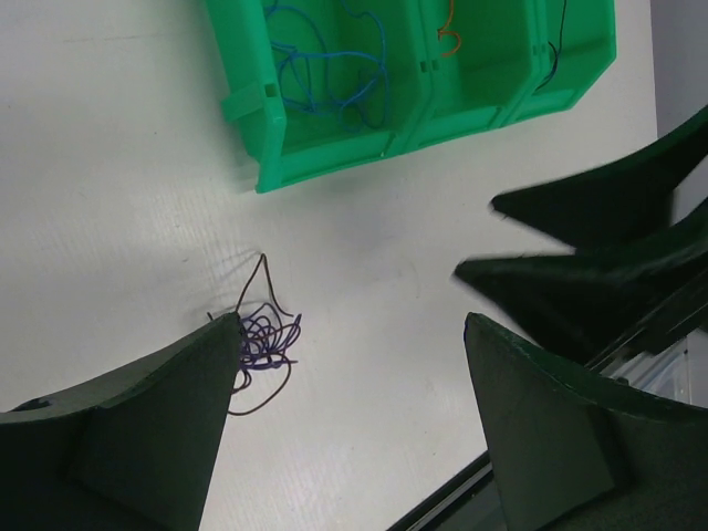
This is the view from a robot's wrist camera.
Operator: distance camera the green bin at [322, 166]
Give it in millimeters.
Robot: 304 mm, roughly.
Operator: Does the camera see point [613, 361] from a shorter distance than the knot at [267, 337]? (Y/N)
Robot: Y
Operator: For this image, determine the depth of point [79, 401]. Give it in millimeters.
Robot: It's roughly 76 mm from the lens.
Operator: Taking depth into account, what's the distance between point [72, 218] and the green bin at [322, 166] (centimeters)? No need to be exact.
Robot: Around 16 cm, point to point.
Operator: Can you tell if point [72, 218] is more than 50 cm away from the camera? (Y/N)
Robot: N
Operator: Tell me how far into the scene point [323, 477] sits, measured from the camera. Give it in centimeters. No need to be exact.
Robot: Its depth is about 37 cm.
